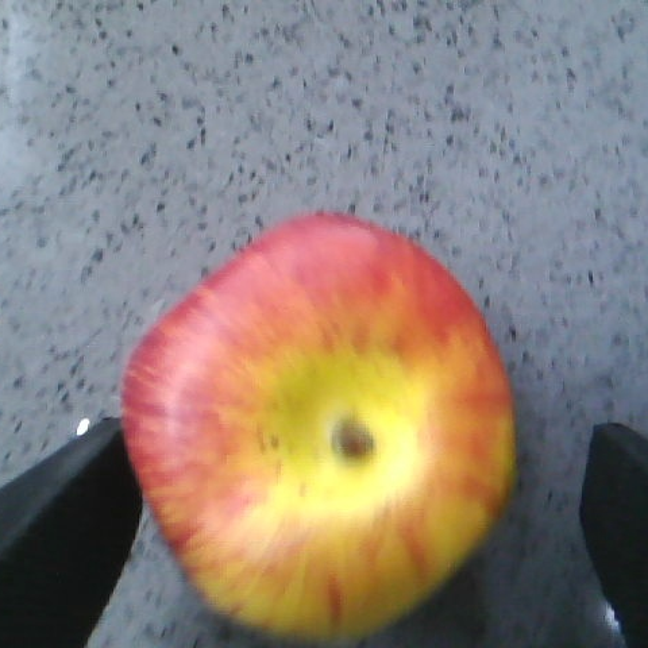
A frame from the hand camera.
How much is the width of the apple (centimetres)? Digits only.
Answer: 6.9
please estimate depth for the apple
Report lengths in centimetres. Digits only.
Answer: 11.5
